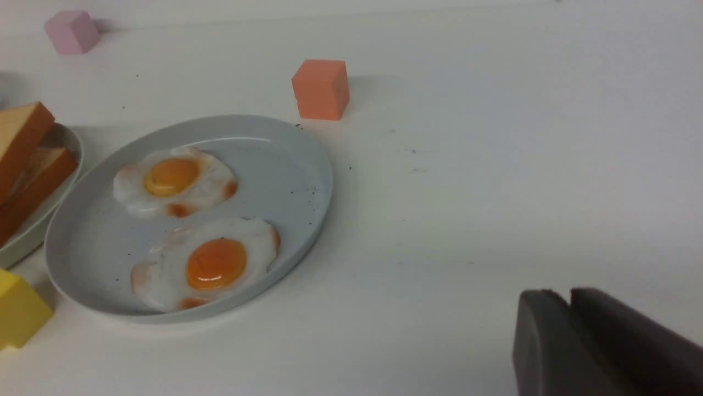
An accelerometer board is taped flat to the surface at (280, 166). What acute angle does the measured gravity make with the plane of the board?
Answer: Roughly 87 deg
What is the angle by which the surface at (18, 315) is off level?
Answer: Roughly 90 deg
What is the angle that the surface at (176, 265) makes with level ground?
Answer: Roughly 6 deg
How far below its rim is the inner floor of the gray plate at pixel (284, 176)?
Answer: Roughly 16 millimeters
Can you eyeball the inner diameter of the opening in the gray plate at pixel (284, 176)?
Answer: Roughly 180 millimeters
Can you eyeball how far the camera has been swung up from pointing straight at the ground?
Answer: Roughly 47 deg
